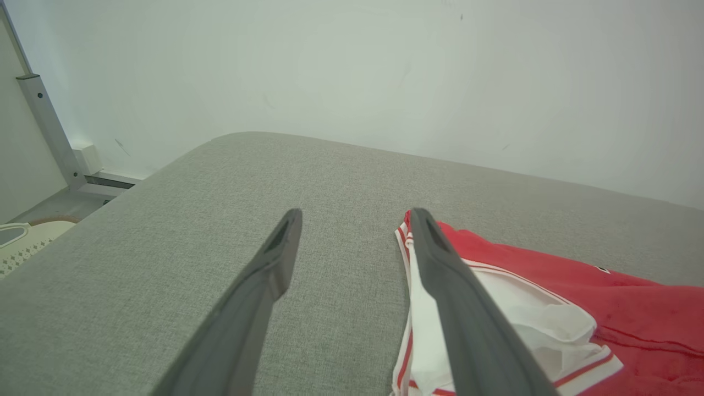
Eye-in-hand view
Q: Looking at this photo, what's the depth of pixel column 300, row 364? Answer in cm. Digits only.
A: 18.9
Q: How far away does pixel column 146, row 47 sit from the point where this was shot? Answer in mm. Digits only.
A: 615
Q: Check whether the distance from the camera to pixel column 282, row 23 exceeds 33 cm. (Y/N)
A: Y
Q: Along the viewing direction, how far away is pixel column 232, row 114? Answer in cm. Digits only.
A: 67.9
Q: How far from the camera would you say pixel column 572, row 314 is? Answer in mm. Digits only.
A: 206
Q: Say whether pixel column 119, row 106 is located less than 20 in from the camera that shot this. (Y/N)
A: N
